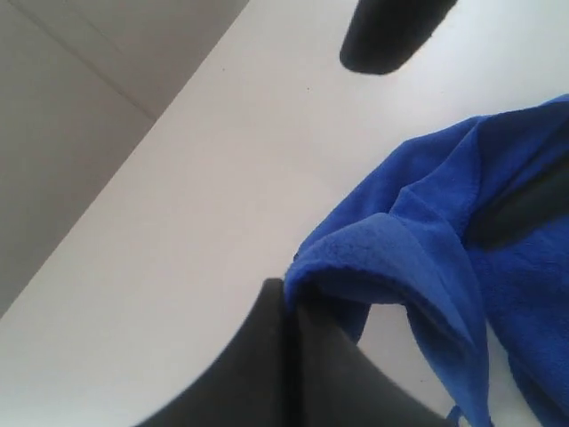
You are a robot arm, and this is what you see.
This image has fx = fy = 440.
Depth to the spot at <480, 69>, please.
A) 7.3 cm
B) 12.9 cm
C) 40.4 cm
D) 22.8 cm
C
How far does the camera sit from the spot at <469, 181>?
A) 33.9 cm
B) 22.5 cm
A
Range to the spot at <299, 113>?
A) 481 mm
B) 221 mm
A
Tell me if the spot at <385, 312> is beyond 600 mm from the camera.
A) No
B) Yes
A
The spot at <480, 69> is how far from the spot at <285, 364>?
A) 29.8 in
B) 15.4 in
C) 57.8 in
B
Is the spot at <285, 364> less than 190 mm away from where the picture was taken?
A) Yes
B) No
A
